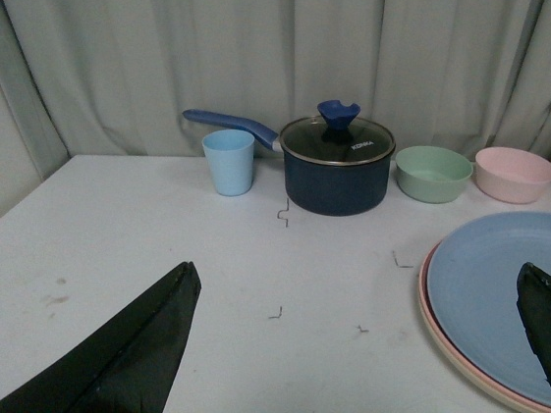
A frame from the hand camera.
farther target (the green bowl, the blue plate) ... The green bowl
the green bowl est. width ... 11.1cm
